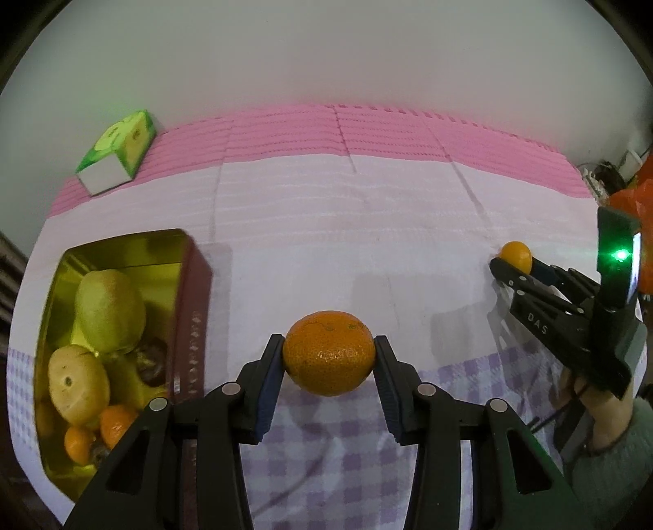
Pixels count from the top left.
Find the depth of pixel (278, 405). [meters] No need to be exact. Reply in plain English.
From the viewpoint of this photo, pixel (278, 405) is 0.15 m away.
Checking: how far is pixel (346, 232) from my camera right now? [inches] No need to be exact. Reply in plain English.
Pixel (346, 232) has a depth from the camera of 9 in.
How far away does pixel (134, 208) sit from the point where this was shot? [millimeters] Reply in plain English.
In camera coordinates, pixel (134, 208) has a depth of 232 mm.
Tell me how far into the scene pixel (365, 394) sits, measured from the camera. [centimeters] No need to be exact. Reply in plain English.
Seen from the camera, pixel (365, 394) lies at a depth of 16 cm.
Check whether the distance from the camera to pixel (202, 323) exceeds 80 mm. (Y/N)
Y.
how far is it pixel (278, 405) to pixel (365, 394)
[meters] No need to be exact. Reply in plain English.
A straight line from pixel (278, 405) to pixel (365, 394) would be 0.06 m long.
